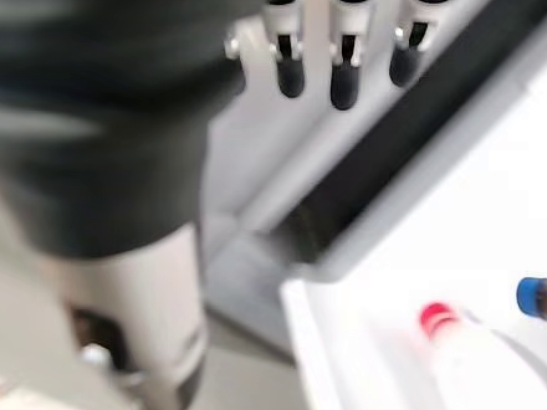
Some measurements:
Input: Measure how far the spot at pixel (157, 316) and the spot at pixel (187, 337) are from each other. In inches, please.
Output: Looks like 0.5 inches.
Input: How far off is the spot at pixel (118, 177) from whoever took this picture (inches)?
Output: 2.3 inches, roughly.
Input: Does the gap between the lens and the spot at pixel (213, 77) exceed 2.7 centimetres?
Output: yep
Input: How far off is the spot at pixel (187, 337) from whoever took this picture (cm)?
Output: Around 8.8 centimetres.
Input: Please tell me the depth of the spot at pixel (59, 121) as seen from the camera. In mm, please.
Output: Looks like 52 millimetres.
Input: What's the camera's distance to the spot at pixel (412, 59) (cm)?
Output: Around 16.0 centimetres.
